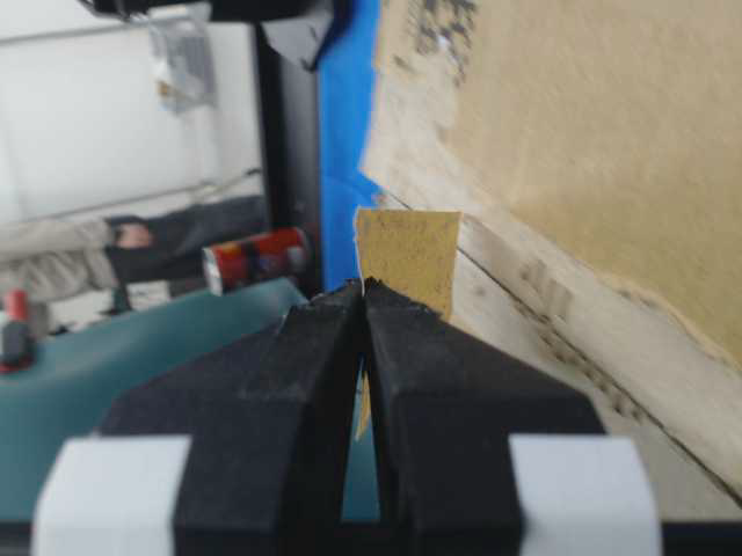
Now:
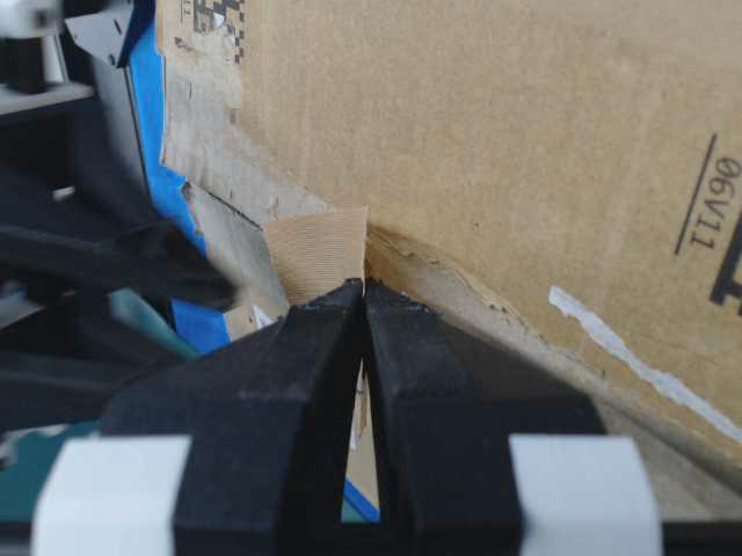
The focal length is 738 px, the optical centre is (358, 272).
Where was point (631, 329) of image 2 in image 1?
out of view
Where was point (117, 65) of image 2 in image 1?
[309, 70]
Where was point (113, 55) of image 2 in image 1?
[305, 59]
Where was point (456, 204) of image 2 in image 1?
[682, 249]
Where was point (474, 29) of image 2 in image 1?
[731, 77]
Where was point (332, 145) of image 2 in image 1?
[548, 175]
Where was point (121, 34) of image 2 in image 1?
[316, 41]
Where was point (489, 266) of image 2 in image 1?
[712, 316]
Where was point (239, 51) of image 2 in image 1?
[461, 76]
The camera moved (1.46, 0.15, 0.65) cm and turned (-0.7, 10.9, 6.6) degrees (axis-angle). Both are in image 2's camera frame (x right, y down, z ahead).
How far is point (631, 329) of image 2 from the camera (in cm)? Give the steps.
In image 1: out of view, so can't triangulate
Depth ~ 12.0 cm
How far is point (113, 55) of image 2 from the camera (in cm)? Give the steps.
In image 1: (305, 59)
Lens distortion: small
Corrected for the turn = (305, 59) rotated by (0.7, -10.9, -6.6) degrees = (134, 57)
Shift in x = 134 - 113 = 21 px
Pixels from centre = 134 - 358 = -224 px
Depth = (focal length * move right - pixels from centre * move ahead) / shift = (738 * 1.46 - (-224) * 0.65) / 21 = (1077.48 - (-145.6)) / 21 = 1223.08 / 21 = 58.2 cm
